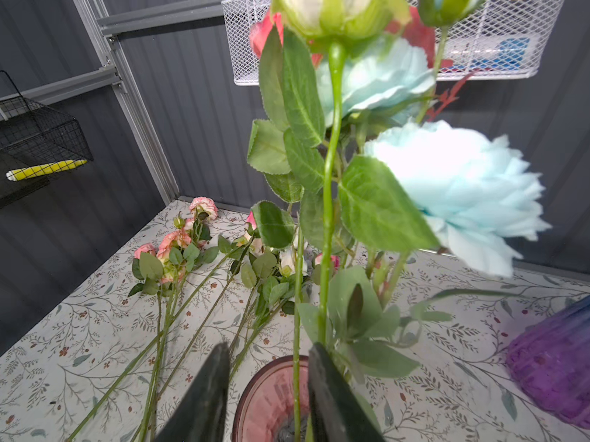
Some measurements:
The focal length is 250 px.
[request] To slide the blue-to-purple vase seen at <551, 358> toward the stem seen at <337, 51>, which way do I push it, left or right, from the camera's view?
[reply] left
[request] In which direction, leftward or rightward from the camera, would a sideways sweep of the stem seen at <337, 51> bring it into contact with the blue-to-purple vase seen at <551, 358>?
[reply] rightward
